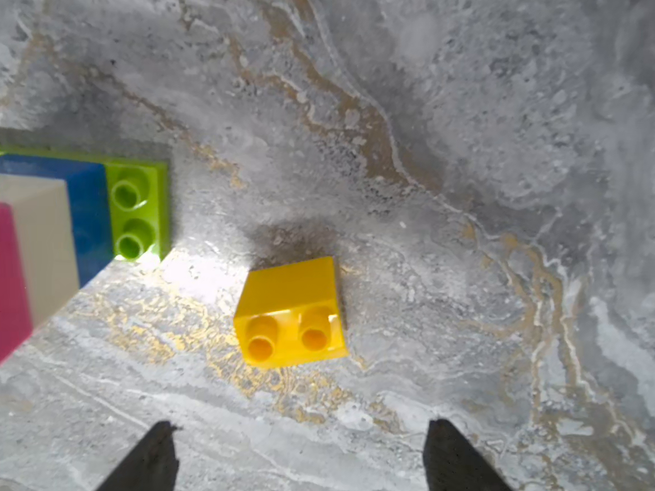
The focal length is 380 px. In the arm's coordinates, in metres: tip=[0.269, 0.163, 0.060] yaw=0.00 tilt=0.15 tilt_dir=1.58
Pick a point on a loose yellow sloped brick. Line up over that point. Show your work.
Loose yellow sloped brick: pixel (291, 311)
Spot straight below the gripper: (308, 325)
Gap right in the image ≈ -0.005 m
Gap up in the image ≈ 0.022 m
Image right, in the arm's axes = (cos(yaw), sin(yaw)) = (cos(0.00), sin(0.00)) = (1.000, 0.000)
Image up, in the arm's axes = (-sin(yaw), cos(yaw)) = (0.000, 1.000)
Move = gap right * image right + gap up * image up = -0.005 * (1.000, 0.000) + 0.022 * (0.000, 1.000) = (-0.005, 0.022) m
Goal = tip + move = (0.269, 0.163) + (-0.005, 0.022) = (0.264, 0.185) m
Length of the move = sqrt((-0.005)^2 + 0.022^2) = 0.023 m
Lined up before moving (within 0.02 m)? 0.023 >= 0.02, so no
